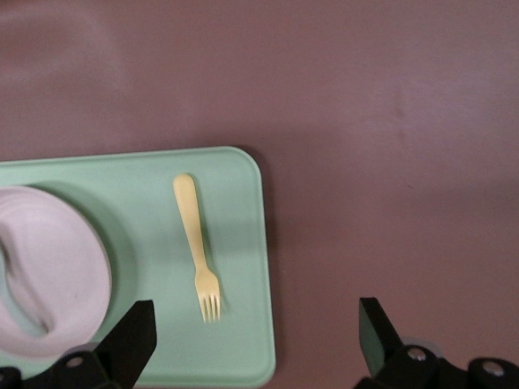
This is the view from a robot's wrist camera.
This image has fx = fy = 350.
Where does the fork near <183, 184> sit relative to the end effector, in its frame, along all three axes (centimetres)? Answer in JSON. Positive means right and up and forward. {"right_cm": -9, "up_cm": 3, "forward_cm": 20}
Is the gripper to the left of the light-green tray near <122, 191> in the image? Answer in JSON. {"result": false}
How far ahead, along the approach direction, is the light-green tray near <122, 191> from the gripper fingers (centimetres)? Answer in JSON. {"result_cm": 21}
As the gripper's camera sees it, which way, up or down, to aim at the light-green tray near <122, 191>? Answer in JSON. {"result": "up"}
